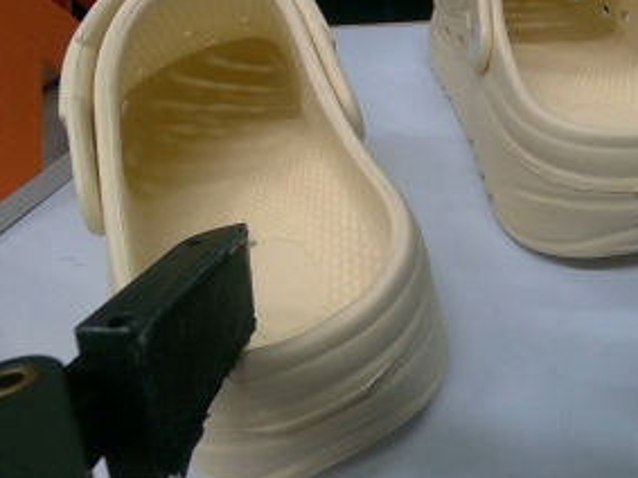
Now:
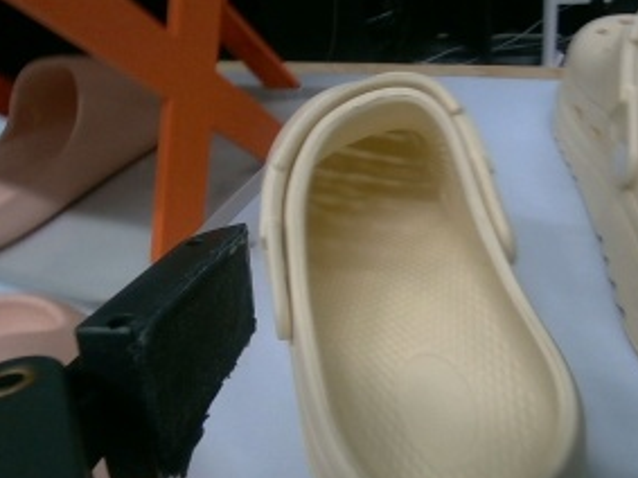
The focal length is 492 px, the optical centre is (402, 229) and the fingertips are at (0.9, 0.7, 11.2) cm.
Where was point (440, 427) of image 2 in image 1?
[280, 299]
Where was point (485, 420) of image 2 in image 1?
[329, 286]
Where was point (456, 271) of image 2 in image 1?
[309, 163]
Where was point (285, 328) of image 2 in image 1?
[93, 214]
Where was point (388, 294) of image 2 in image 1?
[238, 195]
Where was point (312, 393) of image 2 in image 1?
[117, 278]
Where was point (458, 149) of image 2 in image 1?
[295, 22]
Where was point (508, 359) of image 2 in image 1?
[355, 226]
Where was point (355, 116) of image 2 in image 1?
out of view
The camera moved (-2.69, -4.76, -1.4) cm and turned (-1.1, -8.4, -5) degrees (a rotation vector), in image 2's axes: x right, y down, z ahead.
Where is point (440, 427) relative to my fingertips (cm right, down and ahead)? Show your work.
Same point in image 1: (280, 299)
Lens distortion: small
With the camera's turn undone = (280, 299) rotated by (1.1, 8.4, 5) degrees = (349, 280)
Shift in y = 280 - 427 = -147 px
Pixels from centre = 280 - 229 = 51 px
Depth = (focal length × move down - pixels from centre × move ahead) / shift = (492 × (-4.76) - 51 × (-1.4)) / (-147) = (-2341.92 - (-71.4)) / (-147) = -2270.52 / (-147) = 15.4 cm
Right of the camera = (x - centre x) × depth / focal length = (440 - 402) × 15.4 / 492 = 1.2 cm
Down from the camera = (y - centre y) × depth / focal length = (427 - 229) × 15.4 / 492 = 6.2 cm
Offset = (right, down, depth) - fingertips = (1.2, 6.2, 15.4) - (0.9, 0.7, 11.2) = (0.3, 5.5, 4.2) cm
If I closed now, would that point be between the fingertips? no
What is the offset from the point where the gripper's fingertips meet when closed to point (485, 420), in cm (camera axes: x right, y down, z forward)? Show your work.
Same point in image 1: (329, 286)
Lens distortion: small
With the camera's turn undone = (329, 286) rotated by (1.1, 8.4, 5) degrees = (397, 272)
Shift in y = 272 - 420 = -148 px
Pixels from centre = 272 - 229 = 43 px
Depth = (focal length × move down - pixels from centre × move ahead) / shift = (492 × (-4.76) - 43 × (-1.4)) / (-148) = (-2341.92 - (-60.2)) / (-148) = -2281.72 / (-148) = 15.4 cm
Right of the camera = (x - centre x) × depth / focal length = (485 - 402) × 15.4 / 492 = 2.6 cm
Down from the camera = (y - centre y) × depth / focal length = (420 - 229) × 15.4 / 492 = 6.0 cm
Offset = (right, down, depth) - fingertips = (2.6, 6.0, 15.4) - (0.9, 0.7, 11.2) = (1.7, 5.3, 4.2) cm
If I closed now, would that point be between the fingertips? no
